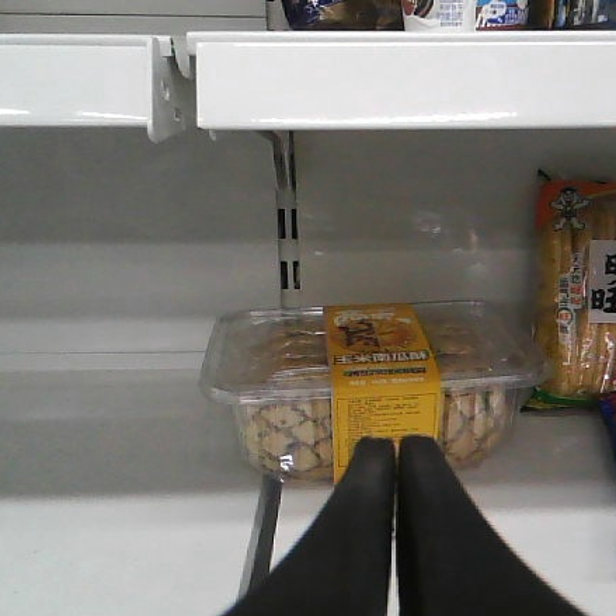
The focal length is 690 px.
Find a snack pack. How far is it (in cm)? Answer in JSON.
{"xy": [602, 312], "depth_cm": 58.3}
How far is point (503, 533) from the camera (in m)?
0.447
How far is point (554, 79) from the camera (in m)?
0.231
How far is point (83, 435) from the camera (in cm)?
56.3
